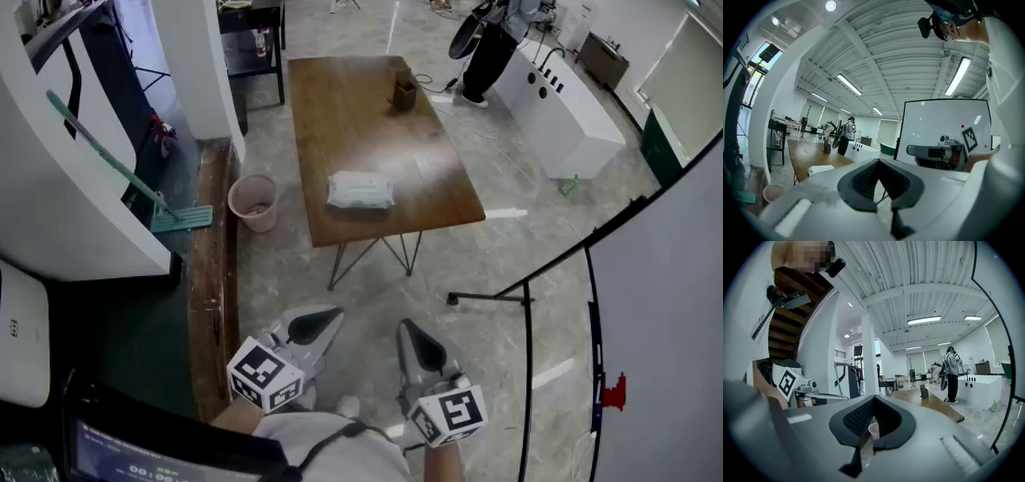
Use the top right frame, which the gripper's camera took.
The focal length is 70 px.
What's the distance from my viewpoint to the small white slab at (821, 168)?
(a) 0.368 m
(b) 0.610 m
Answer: a
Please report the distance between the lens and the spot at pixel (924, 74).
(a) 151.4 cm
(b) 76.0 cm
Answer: a
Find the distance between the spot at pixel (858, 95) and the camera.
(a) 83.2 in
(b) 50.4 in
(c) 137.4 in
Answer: c
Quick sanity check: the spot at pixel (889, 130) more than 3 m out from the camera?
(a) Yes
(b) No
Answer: a
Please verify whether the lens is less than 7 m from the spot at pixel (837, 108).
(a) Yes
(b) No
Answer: a
